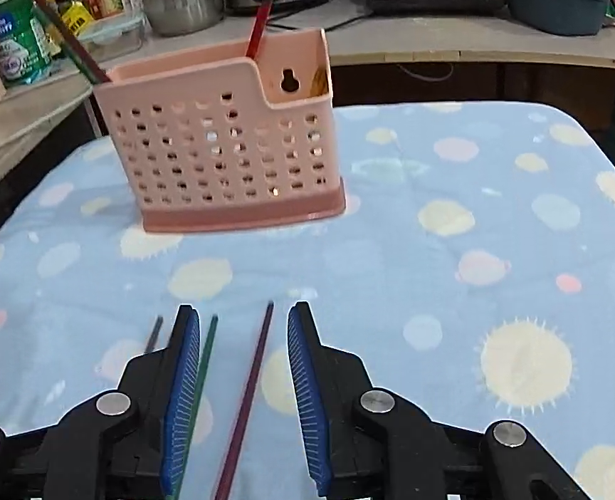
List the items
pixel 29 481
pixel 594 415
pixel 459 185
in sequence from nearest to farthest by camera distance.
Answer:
pixel 29 481, pixel 594 415, pixel 459 185

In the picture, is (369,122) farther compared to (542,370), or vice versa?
(369,122)

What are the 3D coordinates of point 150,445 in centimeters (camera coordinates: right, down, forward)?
(-2.7, 3.6, 7.0)

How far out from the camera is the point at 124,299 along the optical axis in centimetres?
32.3

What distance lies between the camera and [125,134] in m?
0.323

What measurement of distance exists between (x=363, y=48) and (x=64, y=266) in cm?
50.9

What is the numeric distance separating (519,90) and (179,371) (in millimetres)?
817

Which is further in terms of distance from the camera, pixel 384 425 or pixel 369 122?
pixel 369 122

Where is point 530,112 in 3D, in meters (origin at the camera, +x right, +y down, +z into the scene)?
(0.281, -0.160, 0.476)

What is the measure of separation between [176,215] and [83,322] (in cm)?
12.4

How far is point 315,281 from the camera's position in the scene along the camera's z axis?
1.043ft

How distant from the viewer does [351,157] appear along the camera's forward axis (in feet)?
1.446

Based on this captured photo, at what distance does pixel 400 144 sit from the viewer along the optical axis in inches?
17.54

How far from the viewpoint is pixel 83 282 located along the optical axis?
0.343 metres

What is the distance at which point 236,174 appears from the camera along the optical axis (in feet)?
1.123

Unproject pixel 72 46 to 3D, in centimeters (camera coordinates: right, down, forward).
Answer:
(-17.2, -15.0, 26.8)

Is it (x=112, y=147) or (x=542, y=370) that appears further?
(x=112, y=147)

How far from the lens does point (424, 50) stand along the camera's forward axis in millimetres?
585

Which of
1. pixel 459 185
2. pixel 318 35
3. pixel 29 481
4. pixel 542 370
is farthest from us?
pixel 459 185

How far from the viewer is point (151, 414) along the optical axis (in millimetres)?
77

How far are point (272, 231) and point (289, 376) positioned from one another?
0.141 m

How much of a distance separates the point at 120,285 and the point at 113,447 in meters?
0.292

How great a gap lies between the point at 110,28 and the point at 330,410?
883 mm
